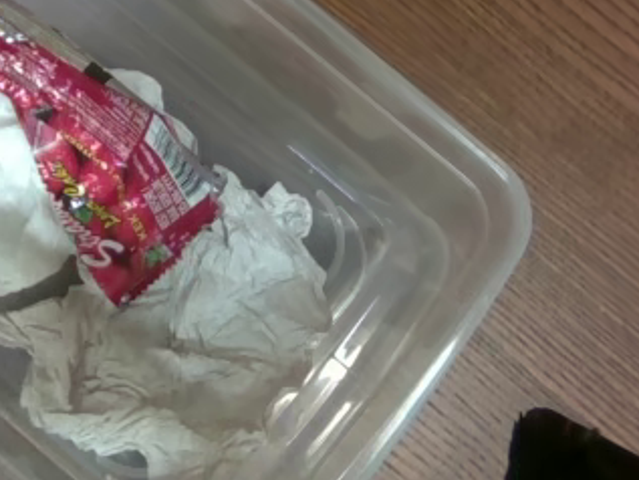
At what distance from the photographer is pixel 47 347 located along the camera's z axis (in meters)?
0.25

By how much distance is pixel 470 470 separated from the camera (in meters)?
0.30

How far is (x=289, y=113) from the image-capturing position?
287 millimetres

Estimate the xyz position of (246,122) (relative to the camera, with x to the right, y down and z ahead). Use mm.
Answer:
(-32, -52, 287)

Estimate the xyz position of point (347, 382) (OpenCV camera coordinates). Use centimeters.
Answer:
(1.1, 6.0, 28.9)

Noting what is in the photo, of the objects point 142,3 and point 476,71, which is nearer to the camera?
point 142,3

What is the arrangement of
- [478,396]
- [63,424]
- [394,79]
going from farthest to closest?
[478,396] > [63,424] > [394,79]

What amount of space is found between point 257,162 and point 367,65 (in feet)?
0.36

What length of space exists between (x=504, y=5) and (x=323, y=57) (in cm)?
14.7

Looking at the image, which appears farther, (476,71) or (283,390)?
(476,71)

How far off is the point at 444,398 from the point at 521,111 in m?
0.13

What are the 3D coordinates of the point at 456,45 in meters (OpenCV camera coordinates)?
(0.061, -0.088, 0.308)

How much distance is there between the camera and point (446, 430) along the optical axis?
0.30m

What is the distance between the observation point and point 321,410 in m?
0.29

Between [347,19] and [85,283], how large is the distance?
0.543ft

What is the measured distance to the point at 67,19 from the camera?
0.28 meters

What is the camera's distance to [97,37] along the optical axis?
0.910 ft

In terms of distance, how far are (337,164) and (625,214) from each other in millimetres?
131

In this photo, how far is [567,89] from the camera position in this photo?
1.033 ft

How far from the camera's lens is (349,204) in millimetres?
290

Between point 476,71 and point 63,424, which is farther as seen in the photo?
point 476,71

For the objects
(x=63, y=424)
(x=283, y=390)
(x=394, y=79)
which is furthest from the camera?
(x=283, y=390)

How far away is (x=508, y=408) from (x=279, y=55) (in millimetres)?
181
